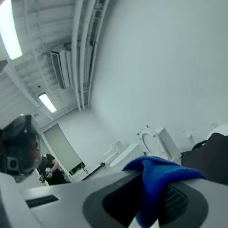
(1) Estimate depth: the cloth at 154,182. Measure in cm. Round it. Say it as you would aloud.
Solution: seven centimetres
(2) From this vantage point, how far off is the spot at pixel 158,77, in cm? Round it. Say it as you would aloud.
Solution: one hundred five centimetres
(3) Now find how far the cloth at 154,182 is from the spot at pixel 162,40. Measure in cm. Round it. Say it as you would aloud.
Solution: one hundred fifteen centimetres
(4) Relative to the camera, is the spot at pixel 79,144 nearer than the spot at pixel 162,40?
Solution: no
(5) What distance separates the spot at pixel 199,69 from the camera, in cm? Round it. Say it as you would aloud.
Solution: sixty-one centimetres
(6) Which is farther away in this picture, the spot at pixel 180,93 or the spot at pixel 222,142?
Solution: the spot at pixel 180,93
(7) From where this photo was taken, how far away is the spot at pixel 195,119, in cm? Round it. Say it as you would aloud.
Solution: eighty-three centimetres
